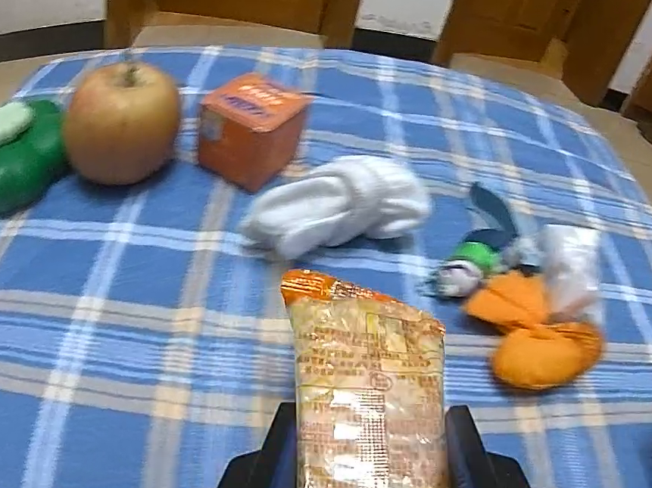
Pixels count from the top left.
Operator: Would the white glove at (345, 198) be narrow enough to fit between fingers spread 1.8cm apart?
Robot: No
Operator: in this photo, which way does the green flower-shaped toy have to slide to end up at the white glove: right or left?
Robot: Right
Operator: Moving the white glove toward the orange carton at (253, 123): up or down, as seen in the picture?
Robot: Up
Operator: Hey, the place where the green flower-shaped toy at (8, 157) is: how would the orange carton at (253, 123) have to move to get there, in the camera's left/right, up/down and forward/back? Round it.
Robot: 14cm left, 1cm down, 3cm back
